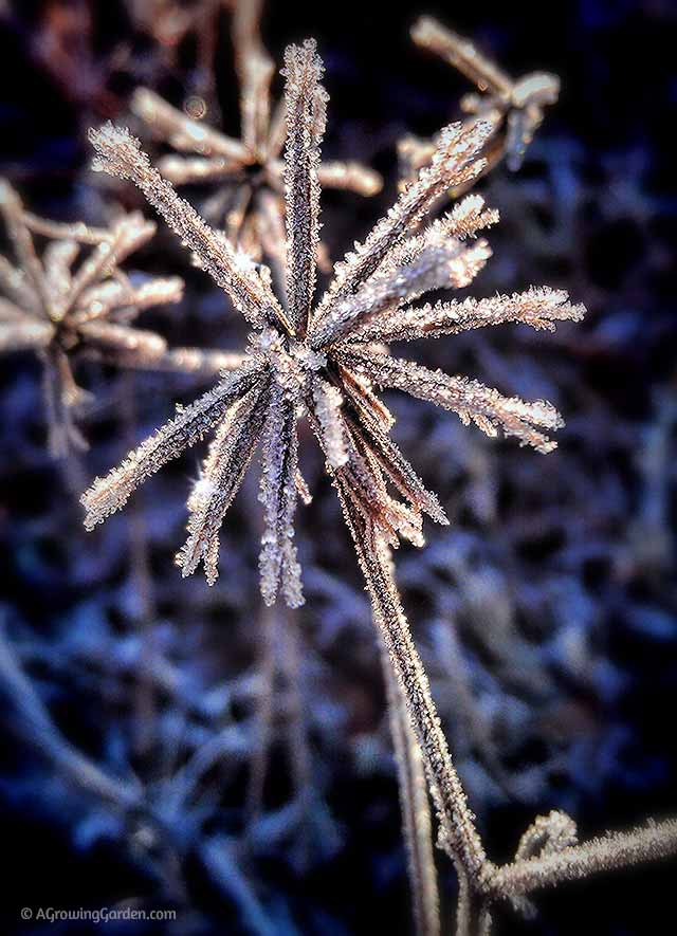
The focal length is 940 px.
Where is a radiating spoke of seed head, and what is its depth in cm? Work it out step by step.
Pixel: (302, 175)
Edges: (302, 333), (306, 41)
Apparent span = √((306 − 302)² + (333 − 41)²) = 292 px
True span ≈ 2.3 cm
Distance from the camera = focal length × true span ÷ apparent span = 940 × 2.3 ÷ 292 = 7.4 cm
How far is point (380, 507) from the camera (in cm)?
7.2
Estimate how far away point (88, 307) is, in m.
0.108
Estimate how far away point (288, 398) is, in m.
0.073
